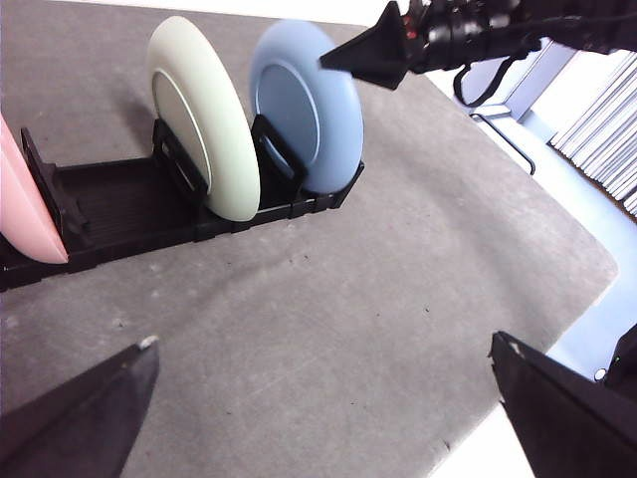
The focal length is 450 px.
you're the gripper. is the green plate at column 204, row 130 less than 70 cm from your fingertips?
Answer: Yes
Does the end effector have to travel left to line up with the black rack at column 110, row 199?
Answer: Yes
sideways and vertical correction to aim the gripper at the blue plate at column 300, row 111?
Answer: I'd say 2.9 cm to the left and 3.1 cm up.
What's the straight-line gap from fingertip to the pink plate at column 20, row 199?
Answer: About 25.4 cm.
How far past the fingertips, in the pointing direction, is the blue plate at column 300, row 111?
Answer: 39.1 cm ahead.
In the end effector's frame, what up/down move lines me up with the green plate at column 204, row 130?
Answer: In gripper coordinates, the vertical correction needed to align with the green plate at column 204, row 130 is 2.5 cm up.
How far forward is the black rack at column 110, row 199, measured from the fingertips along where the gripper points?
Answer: Roughly 35.1 cm ahead of the tips.
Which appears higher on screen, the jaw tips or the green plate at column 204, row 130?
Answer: In the photo, the green plate at column 204, row 130 appears higher than the jaw tips.
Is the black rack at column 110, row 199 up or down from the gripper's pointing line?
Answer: To aim directly at the black rack at column 110, row 199, the end effector must shift, in its own frame, down.
